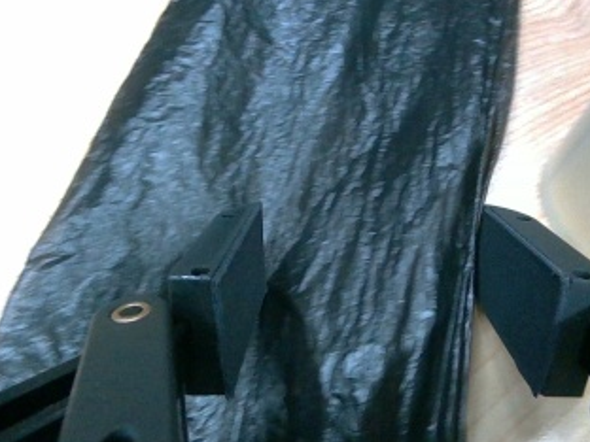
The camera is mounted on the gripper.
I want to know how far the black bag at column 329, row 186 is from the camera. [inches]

~4 inches

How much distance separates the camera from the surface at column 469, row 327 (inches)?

~4 inches

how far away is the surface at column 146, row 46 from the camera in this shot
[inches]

~5 inches

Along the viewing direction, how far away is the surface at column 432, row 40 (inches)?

~5 inches

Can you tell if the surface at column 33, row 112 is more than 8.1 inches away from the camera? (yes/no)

No

